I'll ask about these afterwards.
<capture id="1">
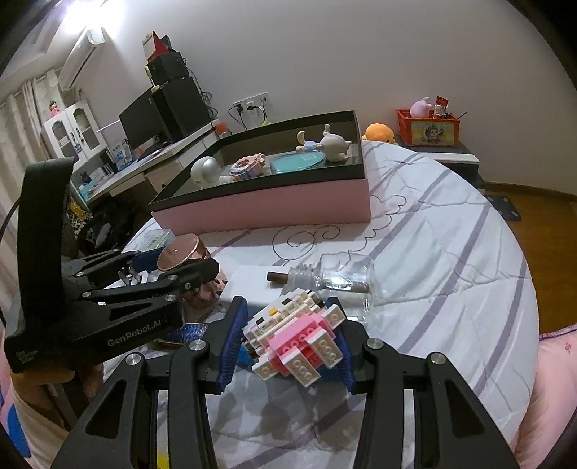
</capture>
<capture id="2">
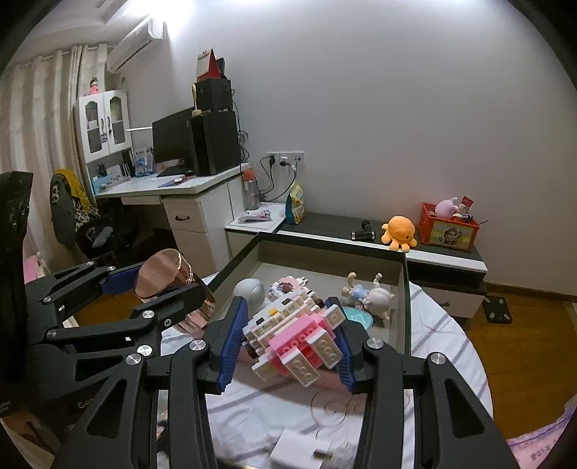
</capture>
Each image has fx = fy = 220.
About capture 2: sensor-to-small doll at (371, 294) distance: 28.9 centimeters
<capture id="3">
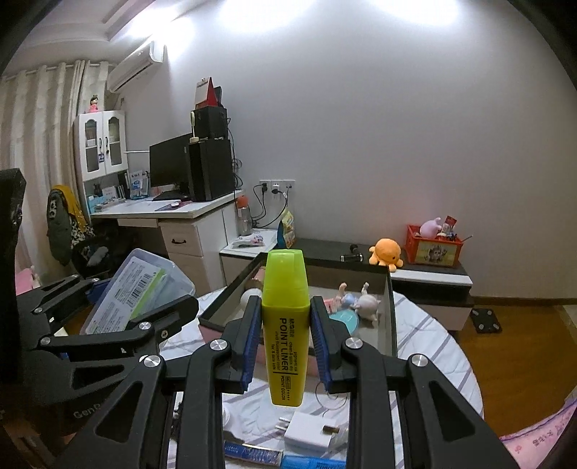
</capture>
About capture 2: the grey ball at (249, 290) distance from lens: 27.8 centimeters
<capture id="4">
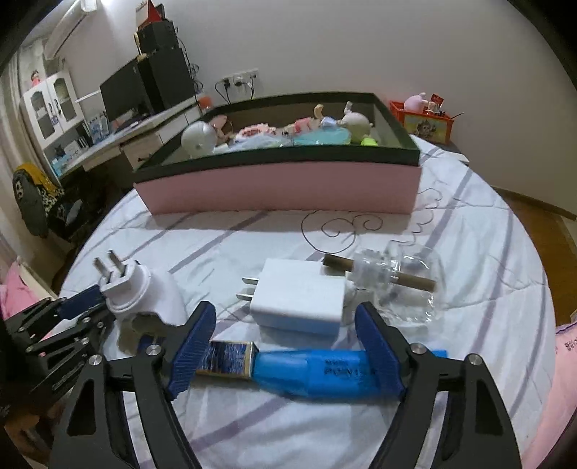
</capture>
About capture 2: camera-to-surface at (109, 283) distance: 12.3 centimeters
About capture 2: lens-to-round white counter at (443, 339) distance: 23.6 centimeters
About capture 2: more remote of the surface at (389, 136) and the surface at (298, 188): The surface at (298, 188)
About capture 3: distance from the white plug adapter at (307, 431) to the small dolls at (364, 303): 22.1 centimeters
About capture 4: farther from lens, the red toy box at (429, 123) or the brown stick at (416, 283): The red toy box
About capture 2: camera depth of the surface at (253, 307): 28.1 centimeters
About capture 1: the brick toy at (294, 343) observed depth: 7.8 centimeters
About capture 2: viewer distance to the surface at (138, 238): 195.8 centimeters
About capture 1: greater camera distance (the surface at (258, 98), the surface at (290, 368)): The surface at (258, 98)
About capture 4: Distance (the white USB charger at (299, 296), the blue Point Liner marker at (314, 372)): 4.0 centimeters
